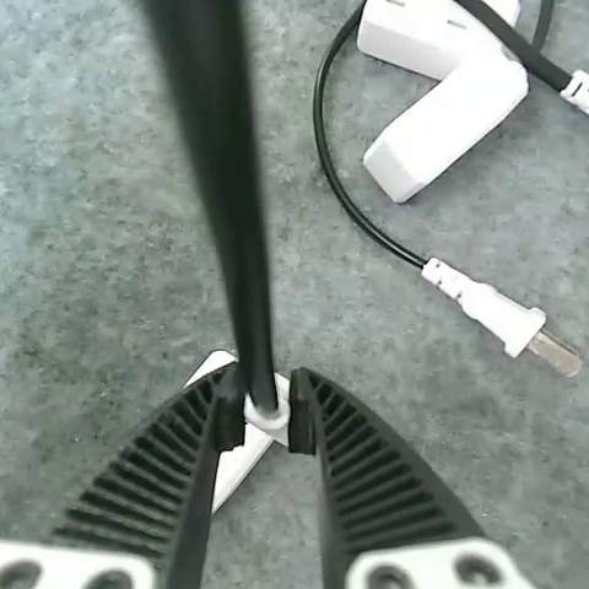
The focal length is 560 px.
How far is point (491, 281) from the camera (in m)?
0.183
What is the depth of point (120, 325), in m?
0.191
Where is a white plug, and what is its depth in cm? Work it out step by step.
Pixel: (430, 37)
Opposite edges: (358, 39), (497, 39)
Apparent size = 497 - 358 = 139 px
Real size: about 4.7 cm
Distance from the camera = focal length * real size / apparent size = 560 * 4.7 / 139 = 18.9 cm
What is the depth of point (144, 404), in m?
0.185
